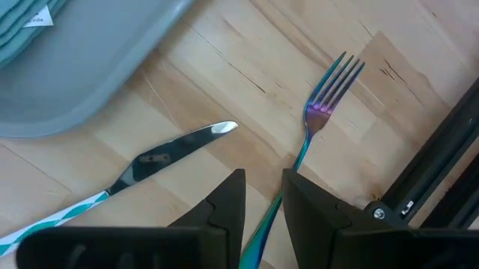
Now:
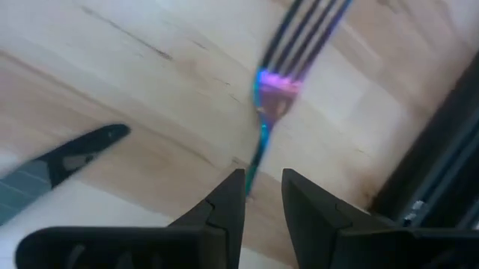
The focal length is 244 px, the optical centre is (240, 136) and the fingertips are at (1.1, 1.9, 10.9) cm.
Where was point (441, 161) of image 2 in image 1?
[427, 175]
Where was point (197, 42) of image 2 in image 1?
[278, 84]
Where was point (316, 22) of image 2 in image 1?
[342, 78]
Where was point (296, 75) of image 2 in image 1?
[329, 107]
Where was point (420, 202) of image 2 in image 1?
[411, 202]
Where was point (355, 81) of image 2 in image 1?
[367, 116]
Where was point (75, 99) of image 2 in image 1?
[215, 106]
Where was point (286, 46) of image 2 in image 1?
[324, 89]
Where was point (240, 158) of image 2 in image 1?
[292, 153]
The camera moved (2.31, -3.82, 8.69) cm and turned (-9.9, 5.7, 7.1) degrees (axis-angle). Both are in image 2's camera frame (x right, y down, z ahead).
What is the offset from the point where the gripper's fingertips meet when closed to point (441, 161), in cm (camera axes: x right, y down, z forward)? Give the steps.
Match in image 1: (427, 175)
Lens distortion: small
Corrected for the turn = (427, 175) rotated by (9.9, -5.7, -7.1) degrees = (391, 111)
Parallax in x = 391 − 441 = -50 px
Pixels from centre = 391 − 240 = 151 px
Depth = (focal length × move right − pixels from centre × move ahead) ÷ parallax = (244 × 2.31 − 151 × 8.69) ÷ (-50) = (563.64 − 1312.19) ÷ (-50) = -748.55 ÷ (-50) = 15.0 cm
Right of the camera = (x − centre x) × depth ÷ focal length = (441 − 240) × 15.0 ÷ 244 = 12.4 cm
Down from the camera = (y − centre y) × depth ÷ focal length = (161 − 136) × 15.0 ÷ 244 = 1.5 cm
From the fingertips = (right, down, depth) − fingertips = (12.4, 1.5, 15.0) − (1.1, 1.9, 10.9) = (11.3, -0.4, 4.1) cm
Between the fingers? no
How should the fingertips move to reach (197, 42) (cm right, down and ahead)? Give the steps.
Match in image 1: (278, 84)
Lens distortion: small
Corrected for the turn = (278, 84) rotated by (9.9, -5.7, -7.1) degrees = (245, 35)
Parallax in x = 245 − 197 = 48 px
Pixels from centre = 245 − 240 = 5 px
Depth = (focal length × move right − pixels from centre × move ahead) ÷ parallax = (244 × 2.31 − 5 × 8.69) ÷ 48 = (563.64 − 43.45) ÷ 48 = 520.19 ÷ 48 = 10.8 cm
Right of the camera = (x − centre x) × depth ÷ focal length = (197 − 240) × 10.8 ÷ 244 = -1.9 cm
Down from the camera = (y − centre y) × depth ÷ focal length = (42 − 136) × 10.8 ÷ 244 = -4.2 cm
From the fingertips = (right, down, depth) − fingertips = (-1.9, -4.2, 10.8) − (1.1, 1.9, 10.9) = (-3.0, -6.1, -0.1) cm
Between the fingers? no
